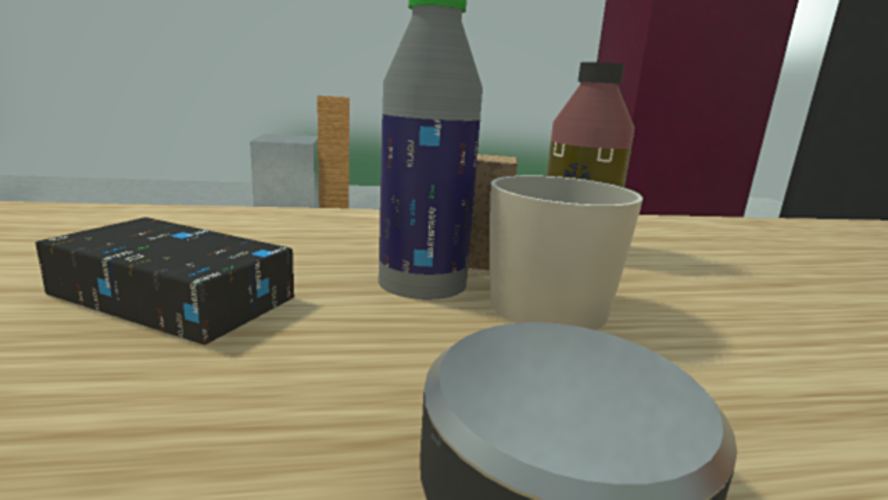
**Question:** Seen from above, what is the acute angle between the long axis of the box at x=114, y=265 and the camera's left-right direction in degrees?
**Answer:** 23

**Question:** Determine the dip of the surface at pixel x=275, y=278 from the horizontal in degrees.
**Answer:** 90

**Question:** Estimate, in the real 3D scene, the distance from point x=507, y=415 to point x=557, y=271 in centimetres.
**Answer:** 12

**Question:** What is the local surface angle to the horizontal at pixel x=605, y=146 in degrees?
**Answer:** 89

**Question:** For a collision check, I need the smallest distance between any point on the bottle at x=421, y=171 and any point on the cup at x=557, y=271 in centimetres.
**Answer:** 1

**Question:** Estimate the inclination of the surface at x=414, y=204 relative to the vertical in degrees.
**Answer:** 0

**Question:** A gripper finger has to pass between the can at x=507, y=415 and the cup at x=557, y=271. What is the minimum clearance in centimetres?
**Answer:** 6

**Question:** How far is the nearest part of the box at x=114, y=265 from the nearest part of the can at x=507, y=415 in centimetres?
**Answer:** 11

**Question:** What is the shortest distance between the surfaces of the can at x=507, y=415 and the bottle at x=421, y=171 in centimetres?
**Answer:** 10

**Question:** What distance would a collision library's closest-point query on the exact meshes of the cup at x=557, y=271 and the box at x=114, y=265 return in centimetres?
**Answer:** 10

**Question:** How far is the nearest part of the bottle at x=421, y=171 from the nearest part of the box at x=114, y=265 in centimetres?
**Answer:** 5

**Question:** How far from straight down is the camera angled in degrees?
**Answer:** 72

